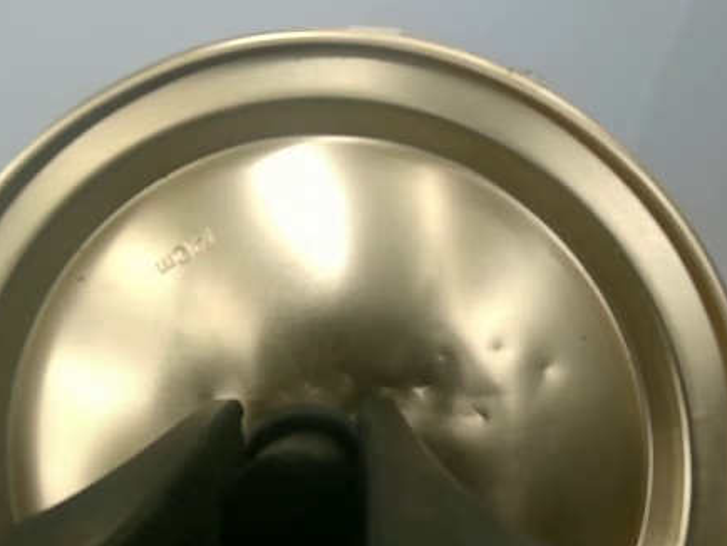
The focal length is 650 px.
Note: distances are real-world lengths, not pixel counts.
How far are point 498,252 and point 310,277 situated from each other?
3.9cm

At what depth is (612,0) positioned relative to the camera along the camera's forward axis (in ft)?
1.614

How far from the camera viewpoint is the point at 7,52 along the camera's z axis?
0.404 meters

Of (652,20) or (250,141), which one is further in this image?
(652,20)

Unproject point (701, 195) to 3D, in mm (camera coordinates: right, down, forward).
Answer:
(285, -66, 543)

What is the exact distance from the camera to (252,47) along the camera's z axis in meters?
0.126

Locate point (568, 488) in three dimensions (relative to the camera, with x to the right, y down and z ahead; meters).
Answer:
(0.042, 0.044, 0.133)

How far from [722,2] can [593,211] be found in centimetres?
50.4

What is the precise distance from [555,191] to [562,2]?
416mm

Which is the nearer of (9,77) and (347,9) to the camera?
(9,77)

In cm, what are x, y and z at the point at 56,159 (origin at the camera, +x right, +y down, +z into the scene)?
(-6.2, -2.3, 13.2)

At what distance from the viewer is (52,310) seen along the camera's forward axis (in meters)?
0.140

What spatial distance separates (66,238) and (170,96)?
0.038m

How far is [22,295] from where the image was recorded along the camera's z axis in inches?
5.39

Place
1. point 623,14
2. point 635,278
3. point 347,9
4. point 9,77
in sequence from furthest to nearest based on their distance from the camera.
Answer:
point 623,14 → point 347,9 → point 9,77 → point 635,278

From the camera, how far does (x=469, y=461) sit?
0.134 metres

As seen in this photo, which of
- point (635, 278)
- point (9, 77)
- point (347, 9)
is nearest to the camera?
point (635, 278)

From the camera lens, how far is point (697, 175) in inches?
21.19

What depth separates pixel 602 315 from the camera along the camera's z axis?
0.133 meters

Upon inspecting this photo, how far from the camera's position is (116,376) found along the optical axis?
140 millimetres

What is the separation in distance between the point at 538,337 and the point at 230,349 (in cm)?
6.4

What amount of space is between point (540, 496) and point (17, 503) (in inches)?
4.38
